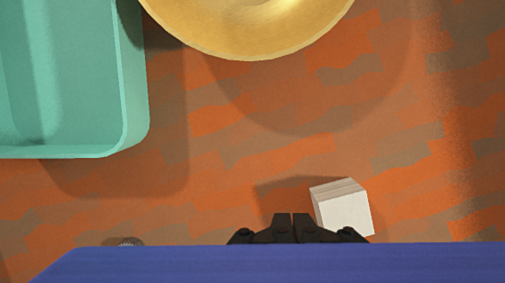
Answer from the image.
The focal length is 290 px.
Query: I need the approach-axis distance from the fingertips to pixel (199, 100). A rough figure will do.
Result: 0.11 m
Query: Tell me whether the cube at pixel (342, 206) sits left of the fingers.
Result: No
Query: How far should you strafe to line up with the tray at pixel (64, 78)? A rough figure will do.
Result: Left: 0.17 m
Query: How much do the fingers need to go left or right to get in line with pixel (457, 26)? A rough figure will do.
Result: Right: 0.14 m
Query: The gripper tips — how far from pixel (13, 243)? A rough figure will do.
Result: 0.26 m
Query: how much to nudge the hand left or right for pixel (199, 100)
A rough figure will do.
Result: Left: 0.07 m
